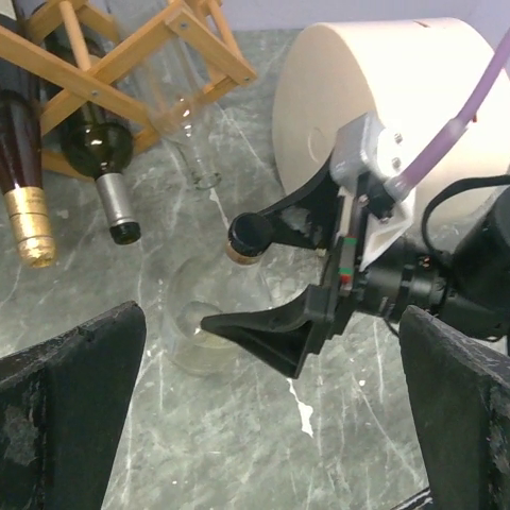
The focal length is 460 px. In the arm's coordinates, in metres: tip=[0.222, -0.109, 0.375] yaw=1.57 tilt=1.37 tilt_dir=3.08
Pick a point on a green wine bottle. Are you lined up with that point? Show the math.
Green wine bottle: pixel (95, 135)
Where the gripper would land if it went straight down: (172, 432)
Offset right in the image ≈ -0.120 m
Offset up in the image ≈ 0.264 m
Image right, in the arm's axes = (cos(yaw), sin(yaw)) = (cos(1.57), sin(1.57)) = (0.001, 1.000)
Image up, in the arm's axes = (-sin(yaw), cos(yaw)) = (-1.000, 0.001)
Move = offset right × image right + offset up × image up = -0.120 × (0.001, 1.000) + 0.264 × (-1.000, 0.001) = (-0.264, -0.120) m
Target = tip + move = (0.222, -0.109) + (-0.264, -0.120) = (-0.042, -0.229) m
Length of the move = √((-0.264)² + (-0.120)²) = 0.290 m
Lined up (within 0.02 m)? 0.290 ≥ 0.02, so no
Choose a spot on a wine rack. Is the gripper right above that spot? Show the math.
Wine rack: pixel (189, 20)
Where the gripper would land if it went straight down: (172, 432)
Offset right in the image ≈ -0.045 m, ignoring height (the point only appears right of the landing spot because of the viewpoint)
Offset up in the image ≈ 0.301 m
Image right, in the arm's axes = (cos(yaw), sin(yaw)) = (cos(1.57), sin(1.57)) = (0.001, 1.000)
Image up, in the arm's axes = (-sin(yaw), cos(yaw)) = (-1.000, 0.001)
Move = offset right × image right + offset up × image up = -0.045 × (0.001, 1.000) + 0.301 × (-1.000, 0.001) = (-0.301, -0.045) m
Target = tip + move = (0.222, -0.109) + (-0.301, -0.045) = (-0.079, -0.154) m
Length of the move = √((-0.301)² + (-0.045)²) = 0.304 m
Lined up (within 0.02 m)? 0.304 ≥ 0.02, so no
